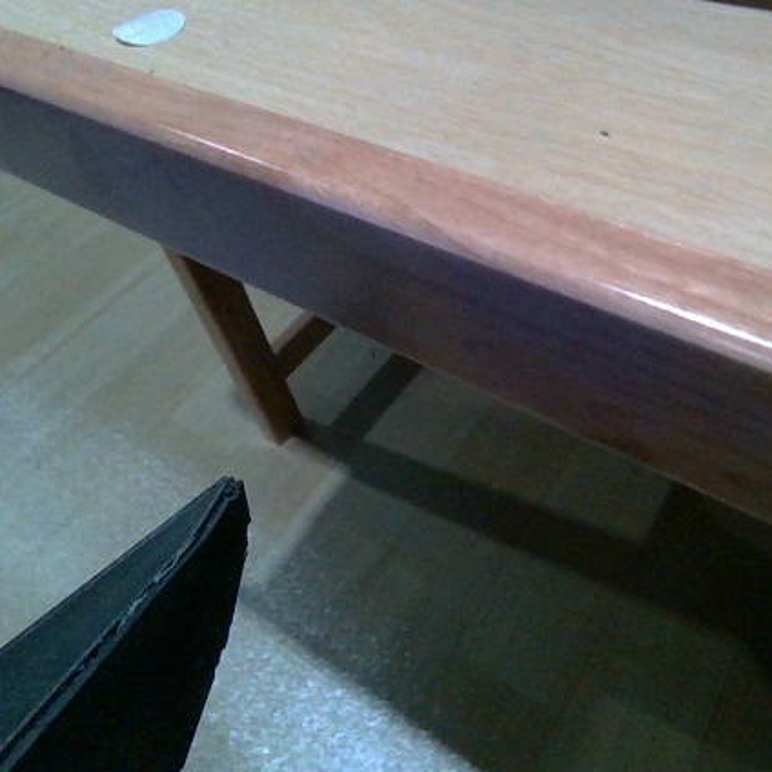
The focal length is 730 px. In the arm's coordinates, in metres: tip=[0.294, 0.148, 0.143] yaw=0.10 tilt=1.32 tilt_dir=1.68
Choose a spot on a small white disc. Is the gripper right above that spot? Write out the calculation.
Small white disc: at (152, 26)
Where the gripper would land: (532, 564)
Offset right in the image ~ -0.123 m
Offset up in the image ~ 0.197 m
Image right, in the arm's axes = (cos(yaw), sin(yaw)) = (cos(0.10), sin(0.10)) = (0.995, 0.100)
Image up, in the arm's axes = (-sin(yaw), cos(yaw)) = (-0.100, 0.995)
Move = offset right * image right + offset up * image up = -0.123 * (0.995, 0.100) + 0.197 * (-0.100, 0.995) = (-0.142, 0.184) m
Target = tip + move = (0.294, 0.148) + (-0.142, 0.184) = (0.152, 0.332) m
Length of the move = sqrt((-0.142)**2 + 0.184**2) = 0.232 m
Lined up (within 0.02 m)? 0.232 >= 0.02, so no
